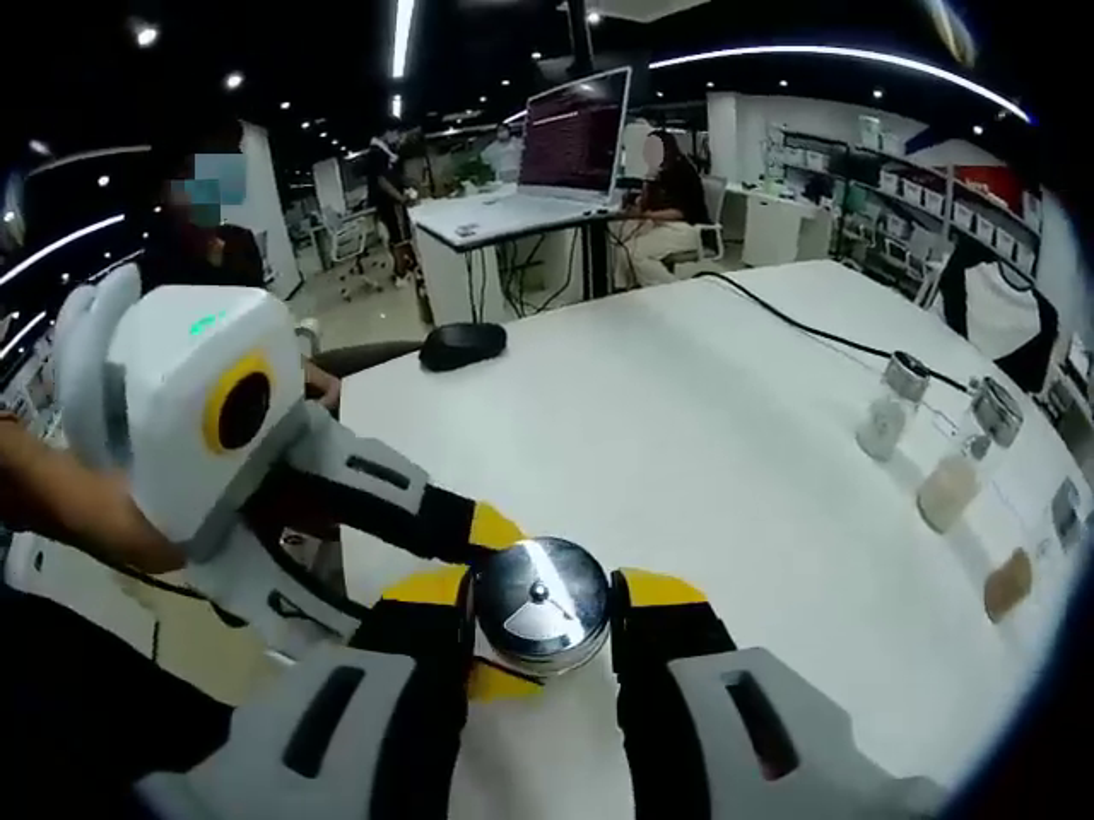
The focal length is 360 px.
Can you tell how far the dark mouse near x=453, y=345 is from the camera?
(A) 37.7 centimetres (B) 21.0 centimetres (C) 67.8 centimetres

(A) 37.7 centimetres

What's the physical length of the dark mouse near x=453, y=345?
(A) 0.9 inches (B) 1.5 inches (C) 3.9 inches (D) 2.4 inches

(C) 3.9 inches

